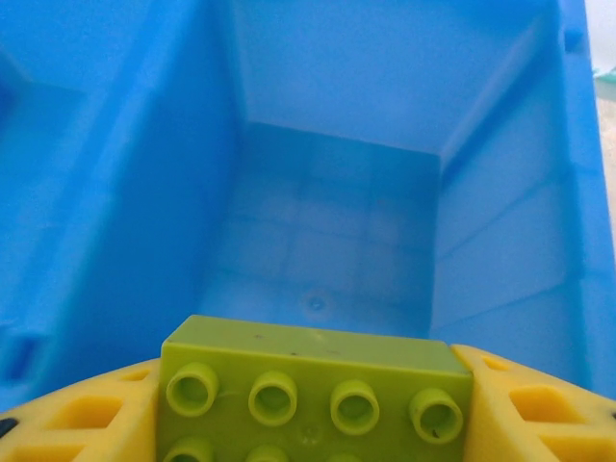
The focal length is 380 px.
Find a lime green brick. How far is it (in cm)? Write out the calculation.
Location: (253, 392)
Opposite edges: (160, 388), (471, 388)
Size in pixels = 471 - 160 = 311 px
Physical size ≈ 5.9 cm
Distance from the camera = focal length · physical size / size in pixels = 380 · 5.9 / 311 = 7.2 cm
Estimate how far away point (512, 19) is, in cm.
15.8
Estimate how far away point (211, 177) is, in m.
0.192
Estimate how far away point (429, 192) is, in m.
0.234
